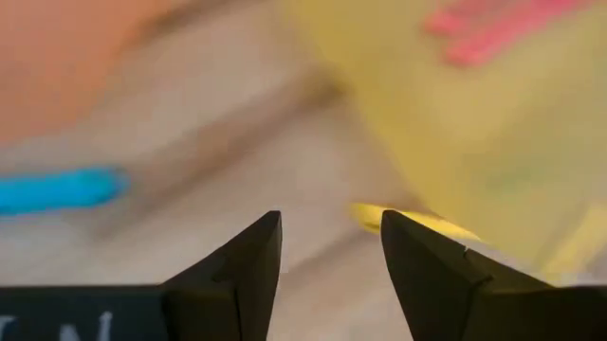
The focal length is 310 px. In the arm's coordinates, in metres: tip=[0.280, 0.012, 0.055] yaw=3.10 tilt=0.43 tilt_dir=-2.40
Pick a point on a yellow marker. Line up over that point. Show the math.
Yellow marker: pixel (371, 215)
Where the gripper would land: (288, 202)
Gap right in the picture ≈ 0.051 m
Gap up in the picture ≈ -0.011 m
Picture right, in the arm's axes = (cos(yaw), sin(yaw)) = (cos(3.10), sin(3.10)) = (-0.999, 0.042)
Picture up, in the arm's axes = (-sin(yaw), cos(yaw)) = (-0.042, -0.999)
Move = gap right × picture right + gap up × picture up = 0.051 × (-0.999, 0.042) + (-0.011) × (-0.042, -0.999) = (-0.050, 0.013) m
New position = tip + move = (0.280, 0.012) + (-0.050, 0.013) = (0.230, 0.025) m
Length of the move = √((-0.050)² + 0.013²) = 0.052 m
Lined up before the move (within 0.02 m)? 0.052 ≥ 0.02, so no
